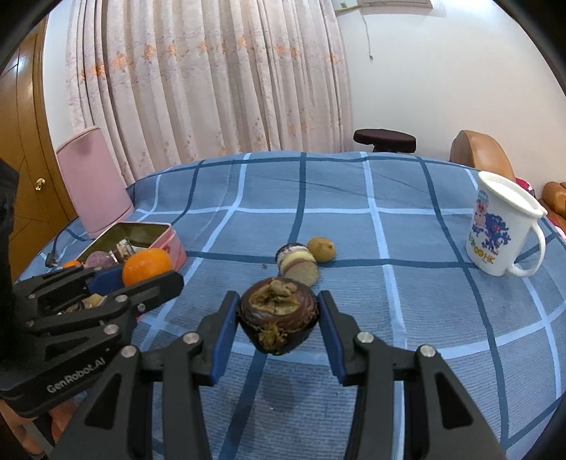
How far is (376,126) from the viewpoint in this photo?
1986 mm

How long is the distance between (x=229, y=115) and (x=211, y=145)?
23.3cm

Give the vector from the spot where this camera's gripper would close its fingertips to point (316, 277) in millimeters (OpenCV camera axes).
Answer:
(36, -4, 65)

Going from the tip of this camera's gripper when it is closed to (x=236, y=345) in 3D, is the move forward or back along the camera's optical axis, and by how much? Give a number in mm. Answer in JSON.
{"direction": "forward", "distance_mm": 27}

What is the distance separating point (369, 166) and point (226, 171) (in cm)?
25.0

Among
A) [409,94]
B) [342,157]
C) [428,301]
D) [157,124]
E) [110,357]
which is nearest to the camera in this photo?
[110,357]

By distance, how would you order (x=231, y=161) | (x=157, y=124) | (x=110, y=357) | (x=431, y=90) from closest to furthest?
1. (x=110, y=357)
2. (x=231, y=161)
3. (x=157, y=124)
4. (x=431, y=90)

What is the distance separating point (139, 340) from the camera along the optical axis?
0.16m

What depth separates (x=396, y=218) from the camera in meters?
0.26

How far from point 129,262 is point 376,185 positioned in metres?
0.32

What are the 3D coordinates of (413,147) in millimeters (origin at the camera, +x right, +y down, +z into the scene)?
(1232, -850, 1521)

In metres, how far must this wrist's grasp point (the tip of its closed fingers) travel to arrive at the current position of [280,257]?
0.07

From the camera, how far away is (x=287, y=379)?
129 mm

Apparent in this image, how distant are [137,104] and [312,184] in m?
1.05

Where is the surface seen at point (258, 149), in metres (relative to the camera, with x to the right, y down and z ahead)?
(-0.119, -0.618, 1.352)

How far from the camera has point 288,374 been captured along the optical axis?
0.13m

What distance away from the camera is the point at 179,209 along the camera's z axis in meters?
0.38

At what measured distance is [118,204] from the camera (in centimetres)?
37.7

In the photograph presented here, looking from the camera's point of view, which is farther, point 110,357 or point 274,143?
point 274,143

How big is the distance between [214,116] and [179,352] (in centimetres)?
132.4

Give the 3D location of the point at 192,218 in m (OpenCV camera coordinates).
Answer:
(-0.139, -0.041, 0.343)

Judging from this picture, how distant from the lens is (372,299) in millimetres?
171

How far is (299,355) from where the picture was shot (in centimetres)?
14.4

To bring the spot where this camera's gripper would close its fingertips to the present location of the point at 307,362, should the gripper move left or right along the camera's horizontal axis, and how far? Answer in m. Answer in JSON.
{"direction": "right", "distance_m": 0.021}

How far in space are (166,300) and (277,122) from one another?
63.08 inches

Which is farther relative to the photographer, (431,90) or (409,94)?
(409,94)

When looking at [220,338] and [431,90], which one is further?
[431,90]
